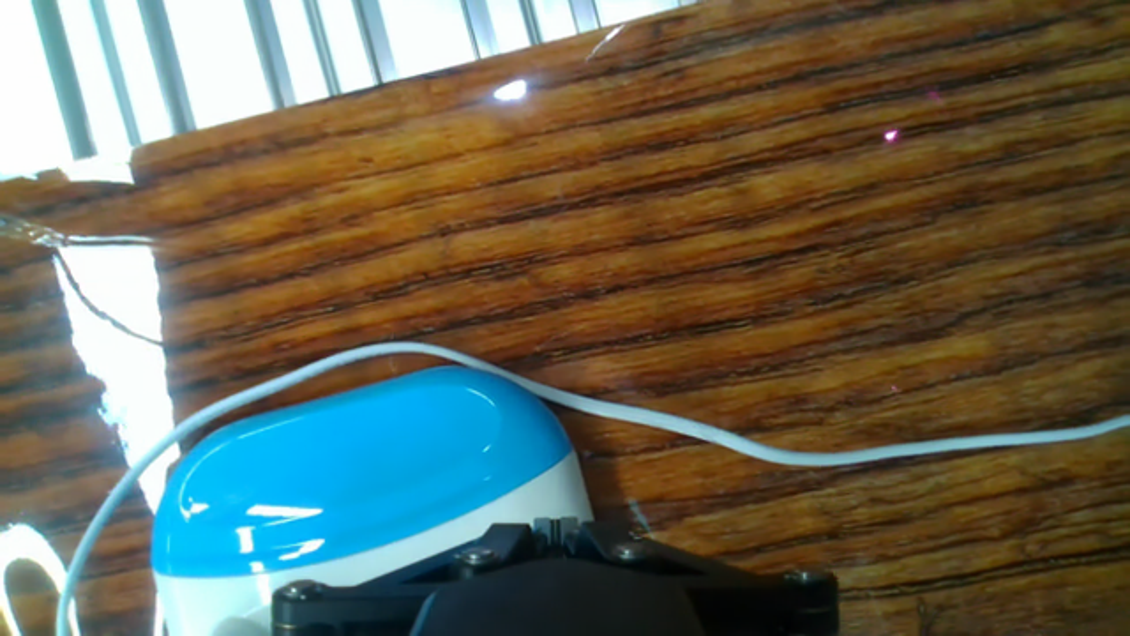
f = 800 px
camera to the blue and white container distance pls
26.9 cm.
